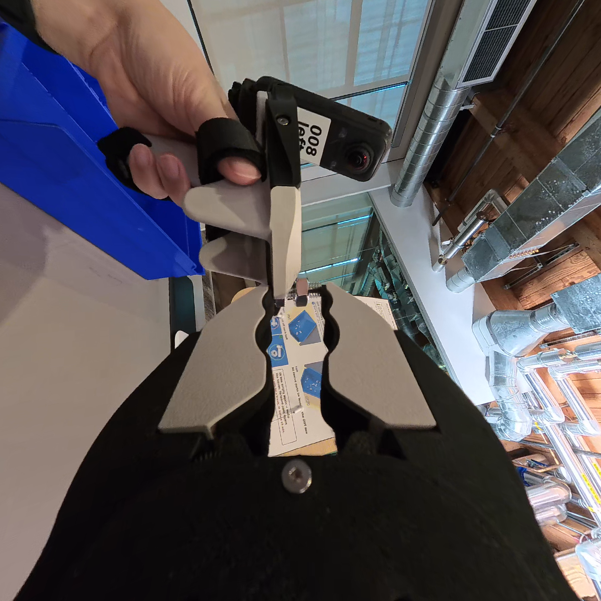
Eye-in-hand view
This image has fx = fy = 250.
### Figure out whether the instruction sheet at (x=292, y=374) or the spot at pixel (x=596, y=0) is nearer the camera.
the instruction sheet at (x=292, y=374)

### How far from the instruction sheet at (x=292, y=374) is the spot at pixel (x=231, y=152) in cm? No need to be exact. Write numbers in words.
forty-three centimetres

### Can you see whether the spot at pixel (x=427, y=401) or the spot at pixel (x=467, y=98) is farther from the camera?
the spot at pixel (x=467, y=98)

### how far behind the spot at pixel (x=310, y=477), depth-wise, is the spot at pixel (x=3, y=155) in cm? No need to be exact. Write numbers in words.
seventeen centimetres

